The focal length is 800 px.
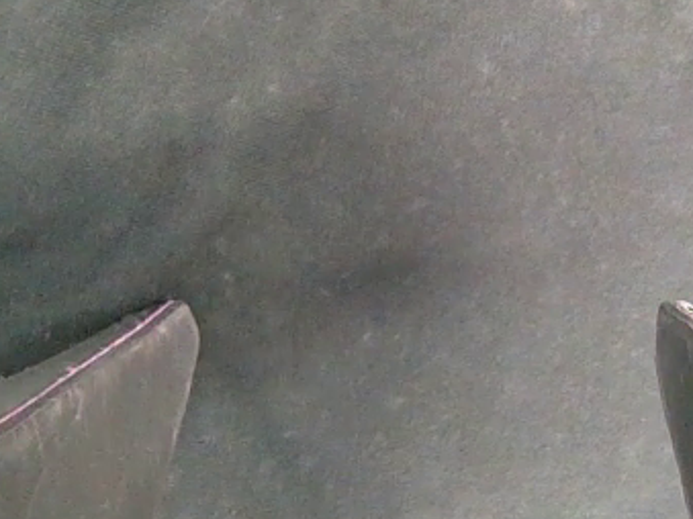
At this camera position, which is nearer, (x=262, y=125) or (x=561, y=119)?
(x=262, y=125)

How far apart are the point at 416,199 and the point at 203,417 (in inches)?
2.37

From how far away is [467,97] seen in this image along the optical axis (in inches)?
6.41

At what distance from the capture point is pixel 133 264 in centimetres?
15.1

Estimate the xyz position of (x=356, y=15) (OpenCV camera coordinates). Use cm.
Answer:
(0.2, -4.7, 15.0)

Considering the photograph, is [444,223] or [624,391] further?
[624,391]

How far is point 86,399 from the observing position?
112mm

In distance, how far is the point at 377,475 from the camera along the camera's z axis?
18.3cm

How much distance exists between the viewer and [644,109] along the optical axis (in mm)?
179

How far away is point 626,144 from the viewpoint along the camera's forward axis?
180 millimetres

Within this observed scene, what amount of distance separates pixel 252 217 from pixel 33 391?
5.9 centimetres

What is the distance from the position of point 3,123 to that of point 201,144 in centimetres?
3.2

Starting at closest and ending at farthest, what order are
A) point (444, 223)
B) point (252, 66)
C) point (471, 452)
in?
point (252, 66)
point (444, 223)
point (471, 452)

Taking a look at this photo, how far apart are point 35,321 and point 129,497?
0.128 ft

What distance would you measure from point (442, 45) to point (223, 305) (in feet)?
0.219

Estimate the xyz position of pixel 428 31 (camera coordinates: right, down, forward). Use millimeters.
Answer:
(16, -46, 156)

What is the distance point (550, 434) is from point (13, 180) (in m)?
0.133

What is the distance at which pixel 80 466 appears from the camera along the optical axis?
0.112 metres

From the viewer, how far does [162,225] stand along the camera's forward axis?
0.151 m

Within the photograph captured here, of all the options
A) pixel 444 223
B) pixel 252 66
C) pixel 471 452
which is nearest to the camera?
pixel 252 66

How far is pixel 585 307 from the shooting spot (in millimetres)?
190

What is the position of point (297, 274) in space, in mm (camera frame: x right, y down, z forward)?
(-9, 3, 162)

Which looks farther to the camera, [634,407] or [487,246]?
[634,407]
